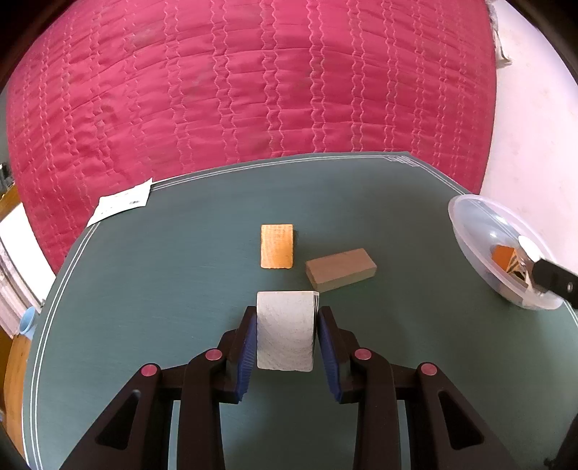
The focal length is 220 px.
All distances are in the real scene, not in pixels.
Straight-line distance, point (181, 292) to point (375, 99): 56.8 centimetres.
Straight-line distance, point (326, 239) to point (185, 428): 22.0 centimetres.
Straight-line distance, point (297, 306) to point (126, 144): 51.4 centimetres.
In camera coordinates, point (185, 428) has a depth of 4.2 centimetres.
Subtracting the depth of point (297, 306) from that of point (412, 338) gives 3.8 centimetres.
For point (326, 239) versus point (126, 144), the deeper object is point (126, 144).
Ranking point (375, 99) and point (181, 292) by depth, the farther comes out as point (375, 99).
